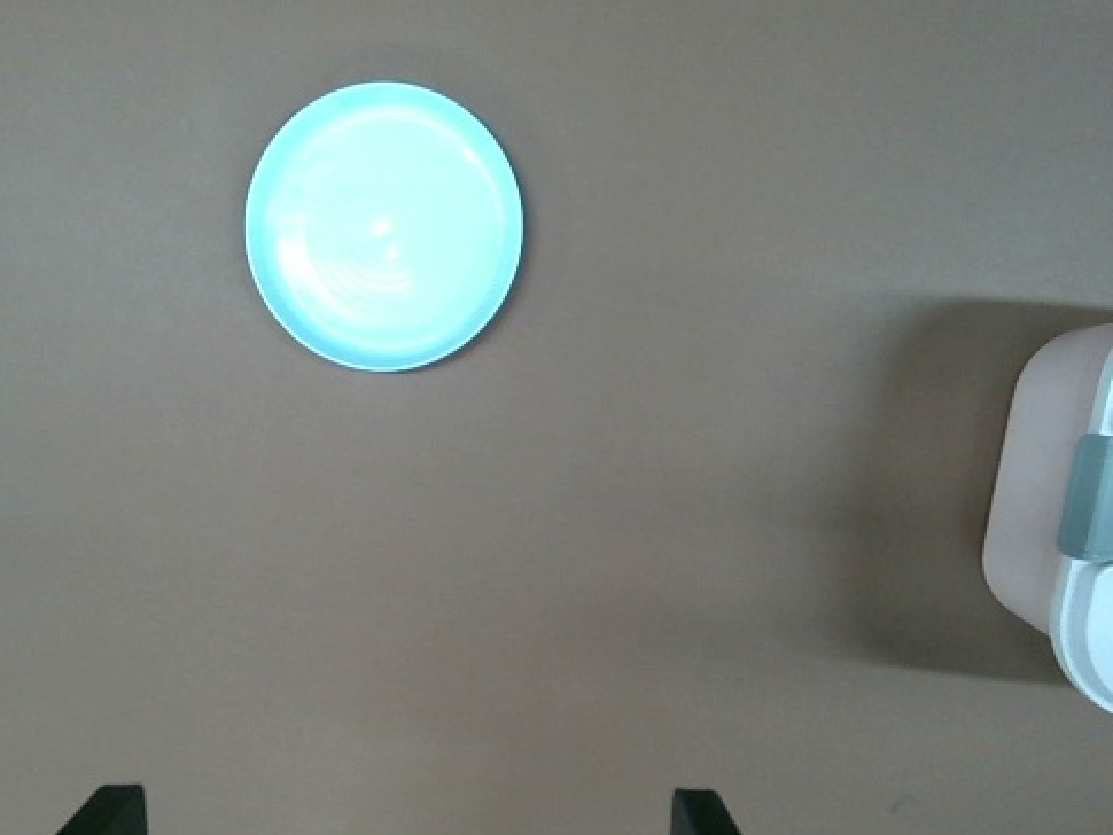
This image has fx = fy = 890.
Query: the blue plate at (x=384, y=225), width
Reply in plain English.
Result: Side to side, the width of the blue plate at (x=384, y=225) is about 18.8 cm.
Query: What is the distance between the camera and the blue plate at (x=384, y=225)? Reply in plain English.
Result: The blue plate at (x=384, y=225) appears at a camera distance of 59.9 cm.
